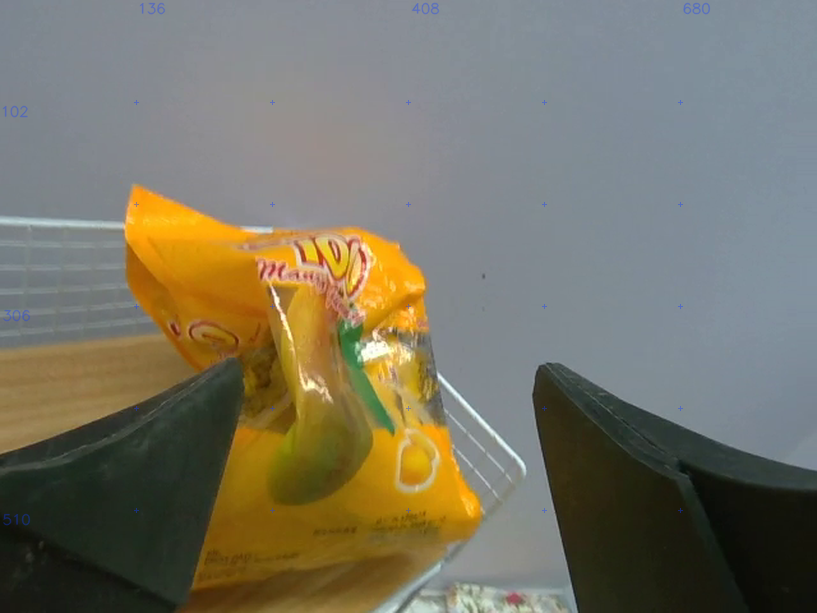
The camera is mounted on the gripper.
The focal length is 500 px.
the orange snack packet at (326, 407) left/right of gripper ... Left
